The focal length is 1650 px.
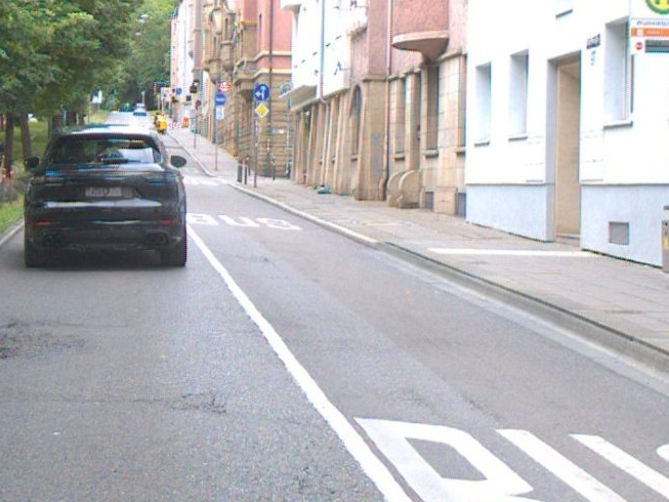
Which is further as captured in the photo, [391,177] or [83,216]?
[391,177]

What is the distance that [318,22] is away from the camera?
184 feet

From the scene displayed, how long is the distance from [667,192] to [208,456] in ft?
46.3

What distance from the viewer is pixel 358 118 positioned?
4791 centimetres

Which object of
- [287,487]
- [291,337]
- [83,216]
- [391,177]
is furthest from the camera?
[391,177]

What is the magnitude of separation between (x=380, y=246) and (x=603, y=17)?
16.4 ft

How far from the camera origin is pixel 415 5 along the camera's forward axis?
3763 cm

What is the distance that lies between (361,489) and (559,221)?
19.7 meters

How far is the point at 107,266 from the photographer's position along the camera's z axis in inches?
792

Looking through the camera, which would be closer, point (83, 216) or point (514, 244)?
point (83, 216)

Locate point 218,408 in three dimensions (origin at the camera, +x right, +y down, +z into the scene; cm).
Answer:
(-69, 89, 987)

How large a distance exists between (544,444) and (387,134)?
35.8 m

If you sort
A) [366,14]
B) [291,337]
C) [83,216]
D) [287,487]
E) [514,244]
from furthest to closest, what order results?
1. [366,14]
2. [514,244]
3. [83,216]
4. [291,337]
5. [287,487]

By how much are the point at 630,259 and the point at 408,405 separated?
13.0 metres

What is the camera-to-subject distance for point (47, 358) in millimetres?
11586

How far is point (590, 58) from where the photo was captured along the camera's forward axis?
24728 millimetres

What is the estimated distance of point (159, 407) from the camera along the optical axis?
9.60 metres

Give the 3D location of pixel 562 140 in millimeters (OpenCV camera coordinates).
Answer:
(3632, -1683, 26874)

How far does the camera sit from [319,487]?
757cm

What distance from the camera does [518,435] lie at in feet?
30.9

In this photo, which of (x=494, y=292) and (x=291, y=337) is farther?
(x=494, y=292)

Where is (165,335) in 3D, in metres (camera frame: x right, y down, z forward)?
(-1.34, 0.65, 13.18)

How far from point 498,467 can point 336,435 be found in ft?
3.12
